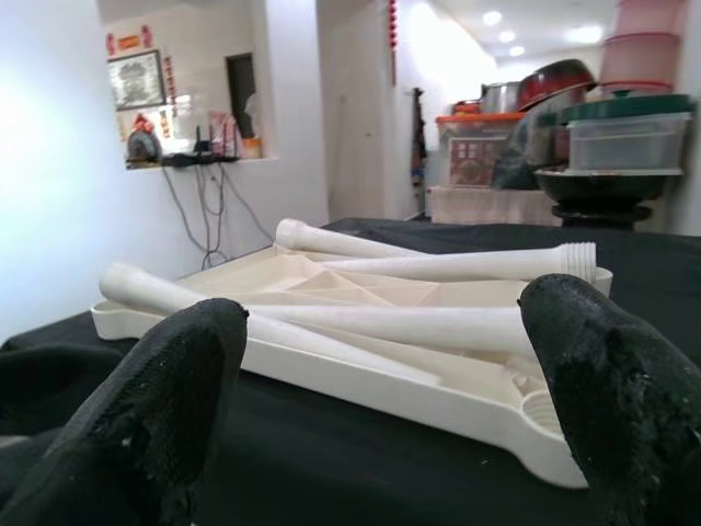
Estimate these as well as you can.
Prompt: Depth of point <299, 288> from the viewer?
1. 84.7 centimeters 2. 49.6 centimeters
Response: 2

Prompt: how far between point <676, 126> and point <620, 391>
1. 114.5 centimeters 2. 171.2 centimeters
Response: 1

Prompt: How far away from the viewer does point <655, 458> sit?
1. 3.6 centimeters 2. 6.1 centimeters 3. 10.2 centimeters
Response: 2

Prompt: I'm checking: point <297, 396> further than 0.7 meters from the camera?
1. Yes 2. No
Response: 2

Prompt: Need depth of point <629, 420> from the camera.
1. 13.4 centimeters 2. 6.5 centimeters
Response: 2

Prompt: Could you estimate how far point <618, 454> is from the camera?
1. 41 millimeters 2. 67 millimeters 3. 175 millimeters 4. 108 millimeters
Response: 2

